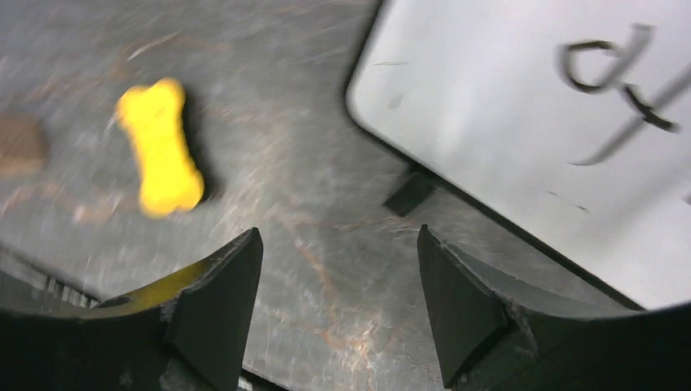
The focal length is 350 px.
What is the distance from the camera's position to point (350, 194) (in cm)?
20.4

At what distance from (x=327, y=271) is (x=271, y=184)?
6.1 centimetres

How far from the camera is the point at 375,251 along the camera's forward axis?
20.5 cm

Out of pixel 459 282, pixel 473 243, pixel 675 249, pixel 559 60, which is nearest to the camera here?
pixel 459 282

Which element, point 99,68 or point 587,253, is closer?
point 587,253

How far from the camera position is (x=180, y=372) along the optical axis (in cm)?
7.5

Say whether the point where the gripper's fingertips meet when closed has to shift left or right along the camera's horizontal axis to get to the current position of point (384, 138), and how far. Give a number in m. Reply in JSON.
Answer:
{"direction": "right", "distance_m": 0.022}

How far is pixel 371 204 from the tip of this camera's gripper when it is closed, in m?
0.058

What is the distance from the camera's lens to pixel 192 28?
8.13 inches

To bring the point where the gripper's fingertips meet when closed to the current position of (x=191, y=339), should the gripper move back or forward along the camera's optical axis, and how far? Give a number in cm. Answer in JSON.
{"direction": "back", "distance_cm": 7.0}

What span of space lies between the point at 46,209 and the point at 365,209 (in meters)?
0.203

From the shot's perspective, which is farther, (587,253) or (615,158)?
(587,253)

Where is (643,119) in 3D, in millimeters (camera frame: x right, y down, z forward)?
(103, -27, 120)

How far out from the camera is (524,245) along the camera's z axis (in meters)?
0.197

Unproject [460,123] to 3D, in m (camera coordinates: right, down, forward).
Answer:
(0.050, -0.031, 0.151)

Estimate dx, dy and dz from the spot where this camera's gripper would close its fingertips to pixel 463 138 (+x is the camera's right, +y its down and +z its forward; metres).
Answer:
(0.054, -0.042, 0.004)

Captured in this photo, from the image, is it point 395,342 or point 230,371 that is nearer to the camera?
point 230,371

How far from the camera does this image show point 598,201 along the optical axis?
0.472ft

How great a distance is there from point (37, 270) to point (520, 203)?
0.290 m

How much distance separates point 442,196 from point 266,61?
0.127 metres

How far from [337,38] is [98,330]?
18.7 cm

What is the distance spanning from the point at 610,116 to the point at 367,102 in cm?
9.5

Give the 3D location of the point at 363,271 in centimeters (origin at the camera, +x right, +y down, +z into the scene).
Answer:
(1.2, 4.4, 20.6)

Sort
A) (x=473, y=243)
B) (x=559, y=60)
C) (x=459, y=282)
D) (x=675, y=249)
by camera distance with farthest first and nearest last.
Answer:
(x=473, y=243)
(x=675, y=249)
(x=559, y=60)
(x=459, y=282)

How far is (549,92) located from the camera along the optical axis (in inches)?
5.03

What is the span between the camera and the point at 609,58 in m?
0.113

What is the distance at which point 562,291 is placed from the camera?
0.196 metres
